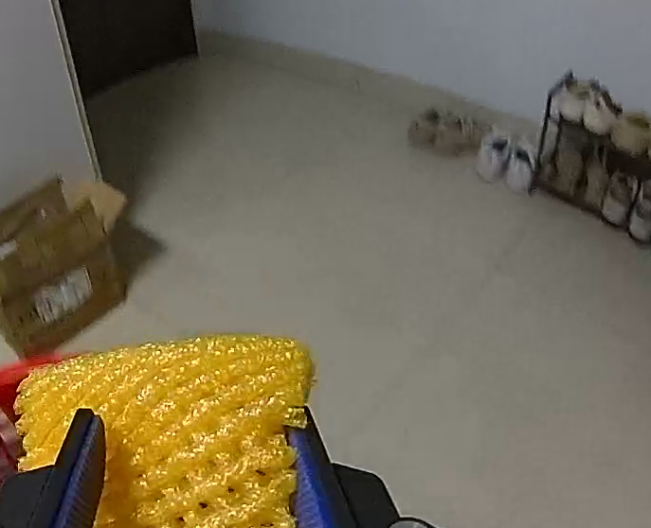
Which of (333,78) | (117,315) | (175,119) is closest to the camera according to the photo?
(117,315)

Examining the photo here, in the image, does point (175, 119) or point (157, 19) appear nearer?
point (175, 119)

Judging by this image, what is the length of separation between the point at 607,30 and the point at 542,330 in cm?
85.5

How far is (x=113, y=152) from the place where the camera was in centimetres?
168.6

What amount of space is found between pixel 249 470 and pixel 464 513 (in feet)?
2.896

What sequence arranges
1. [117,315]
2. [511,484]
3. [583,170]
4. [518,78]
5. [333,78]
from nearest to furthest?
1. [511,484]
2. [117,315]
3. [583,170]
4. [518,78]
5. [333,78]

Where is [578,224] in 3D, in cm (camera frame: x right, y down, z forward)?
(67.7, -10.5, 144.2)

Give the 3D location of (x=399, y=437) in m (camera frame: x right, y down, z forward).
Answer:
(0.135, 0.295, 0.974)

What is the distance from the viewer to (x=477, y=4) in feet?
5.209

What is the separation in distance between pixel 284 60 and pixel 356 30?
359mm

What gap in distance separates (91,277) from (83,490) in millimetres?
1081

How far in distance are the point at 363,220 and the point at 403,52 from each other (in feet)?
2.459

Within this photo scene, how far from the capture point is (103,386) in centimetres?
11.8

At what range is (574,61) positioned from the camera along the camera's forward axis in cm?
149.3

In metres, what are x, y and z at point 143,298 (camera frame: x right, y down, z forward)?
(-0.388, 0.074, 1.207)

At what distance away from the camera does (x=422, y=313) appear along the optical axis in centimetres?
119.8

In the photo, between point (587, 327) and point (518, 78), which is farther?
point (518, 78)

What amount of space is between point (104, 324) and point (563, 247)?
1.091 m

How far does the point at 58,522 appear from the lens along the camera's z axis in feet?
0.239

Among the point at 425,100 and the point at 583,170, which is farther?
the point at 425,100

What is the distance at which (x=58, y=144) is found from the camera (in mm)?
1075

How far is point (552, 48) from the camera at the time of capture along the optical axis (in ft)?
4.974

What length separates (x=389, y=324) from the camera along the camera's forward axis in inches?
46.25
